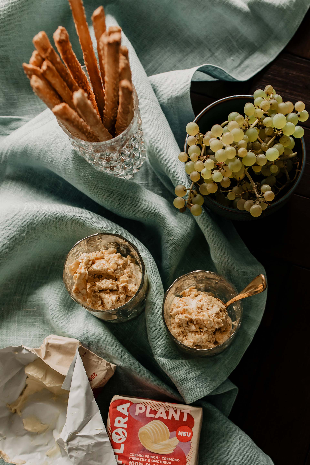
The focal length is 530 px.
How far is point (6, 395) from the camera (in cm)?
55.3
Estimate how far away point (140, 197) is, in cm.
56.3
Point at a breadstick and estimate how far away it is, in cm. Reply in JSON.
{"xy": [111, 76], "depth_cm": 43.0}
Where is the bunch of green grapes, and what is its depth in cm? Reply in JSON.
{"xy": [243, 156], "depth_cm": 48.2}
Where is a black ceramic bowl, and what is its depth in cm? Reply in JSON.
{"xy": [217, 118], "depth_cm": 54.7}
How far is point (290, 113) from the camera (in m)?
0.498
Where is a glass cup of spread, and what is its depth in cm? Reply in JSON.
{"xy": [83, 295], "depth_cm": 52.9}
